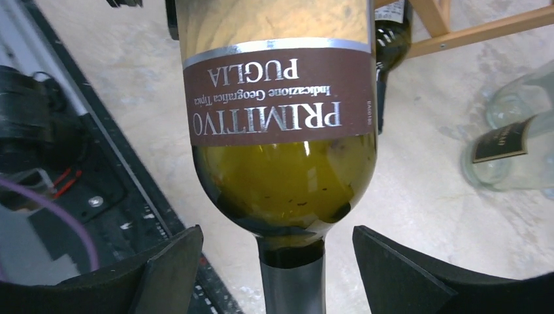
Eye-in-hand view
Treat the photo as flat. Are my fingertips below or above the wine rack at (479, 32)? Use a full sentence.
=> The fingertips appear below the wine rack at (479, 32) in the photo.
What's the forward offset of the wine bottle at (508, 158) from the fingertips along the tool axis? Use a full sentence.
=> Along the tool axis, the wine bottle at (508, 158) sits beyond the tool tip by 14.7 cm.
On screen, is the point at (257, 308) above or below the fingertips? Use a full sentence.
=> In the image, the point at (257, 308) is below the fingertips.
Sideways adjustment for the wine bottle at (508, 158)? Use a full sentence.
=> The lateral move that lines the hand up with the wine bottle at (508, 158) is 25.8 cm right.
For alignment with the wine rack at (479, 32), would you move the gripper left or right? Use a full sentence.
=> Relative to my fingers, the wine rack at (479, 32) is on my right.
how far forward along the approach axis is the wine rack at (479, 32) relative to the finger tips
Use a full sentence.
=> Ignoring sideways offset, the wine rack at (479, 32) is ahead of the fingertips along the gripper's pointing direction by 23.1 cm.
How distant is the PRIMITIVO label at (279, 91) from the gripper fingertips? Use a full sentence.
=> The PRIMITIVO label at (279, 91) lies roughly 8.4 cm from the fingertips.
